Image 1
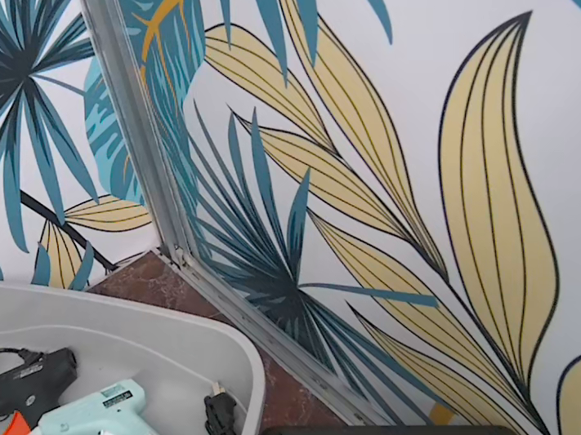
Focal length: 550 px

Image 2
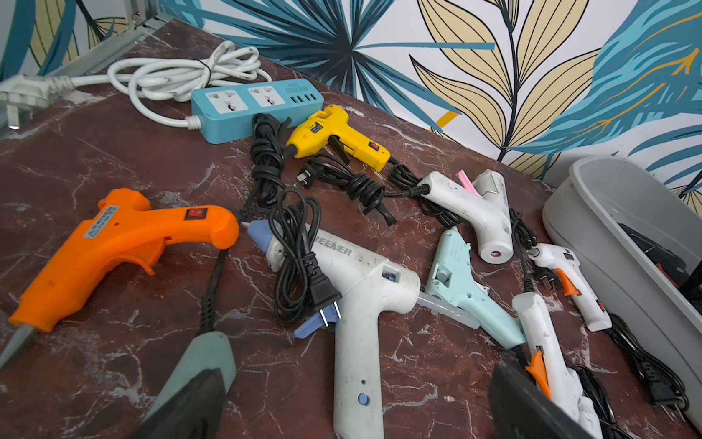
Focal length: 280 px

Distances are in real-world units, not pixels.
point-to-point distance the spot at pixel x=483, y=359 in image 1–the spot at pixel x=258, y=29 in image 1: 28 centimeters
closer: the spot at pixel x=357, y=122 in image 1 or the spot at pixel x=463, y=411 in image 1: the spot at pixel x=357, y=122 in image 1
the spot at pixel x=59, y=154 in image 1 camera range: 66 centimeters
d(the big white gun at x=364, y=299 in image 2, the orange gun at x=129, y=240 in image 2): 18 centimeters
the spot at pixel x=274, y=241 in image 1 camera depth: 58 centimeters
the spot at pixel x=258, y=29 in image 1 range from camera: 44 centimeters
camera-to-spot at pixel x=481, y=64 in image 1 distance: 31 centimeters
